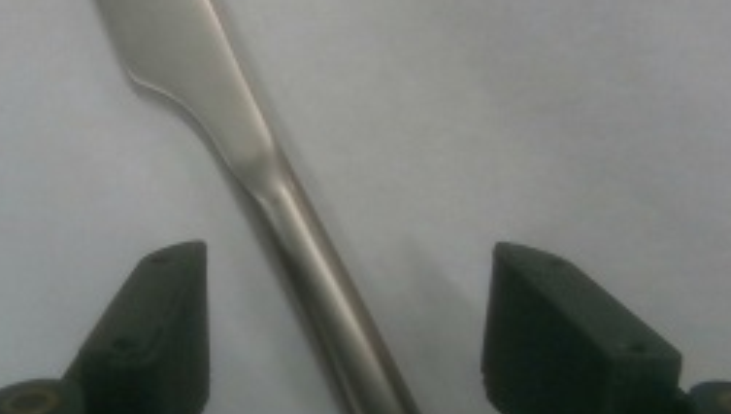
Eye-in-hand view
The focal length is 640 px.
farther item, the knife handle at (359, 362) vs the surface at (187, 406) - The knife handle at (359, 362).
the surface at (403, 27) camera distance - 13.2 centimetres.
the surface at (301, 243) depth (from camera) - 12.5 centimetres.
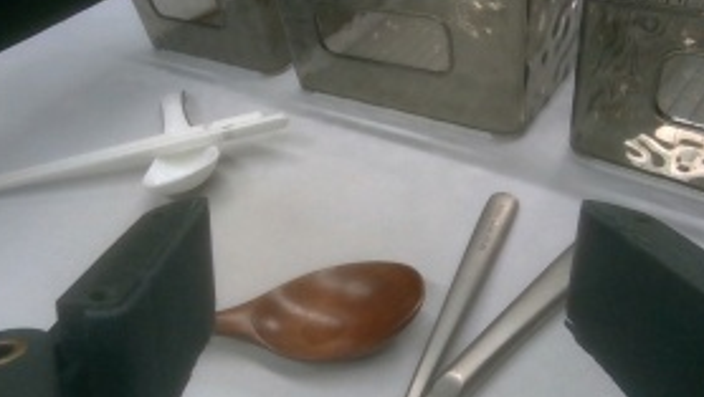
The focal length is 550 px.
farther item, the reddish-brown wooden spoon at (325, 314) vs the surface at (259, 102) - The surface at (259, 102).
the surface at (338, 390) camera distance - 19.2 centimetres.
the surface at (563, 218) depth (from camera) - 23.3 centimetres.
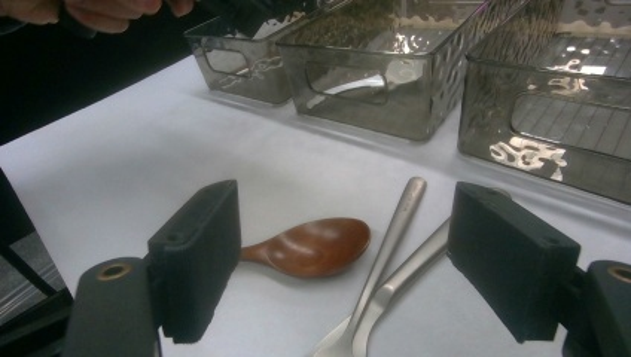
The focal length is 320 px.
farther item, the wooden spoon at (313, 246) vs the surface at (215, 198) - The wooden spoon at (313, 246).
the metal handles at (399, 229) camera distance - 20.9 centimetres.
the surface at (514, 33) depth (from camera) - 25.7 centimetres.
